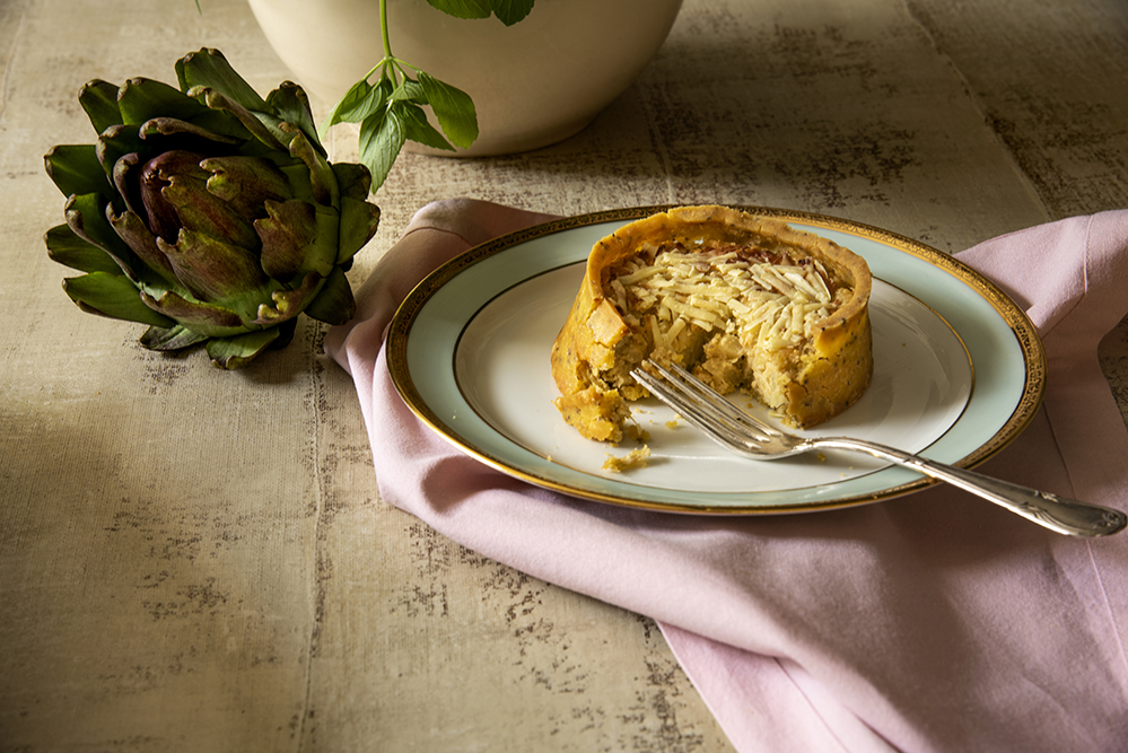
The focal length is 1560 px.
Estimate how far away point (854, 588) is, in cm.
48.9
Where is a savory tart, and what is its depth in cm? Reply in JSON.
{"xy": [717, 317], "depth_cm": 57.7}
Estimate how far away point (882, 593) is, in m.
0.49
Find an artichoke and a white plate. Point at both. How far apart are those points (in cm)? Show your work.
Artichoke: at (209, 211), depth: about 57.0 cm
White plate: at (906, 405), depth: about 56.9 cm
Difference in the image plane: about 26.3 cm
Depth difference = 57.0 - 56.9 = 0.1 cm
Straight-line distance = sqrt(difference in the image plane^2 + depth difference^2) = sqrt(26.3^2 + 0.1^2) = 26.3 cm
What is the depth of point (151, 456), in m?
0.57
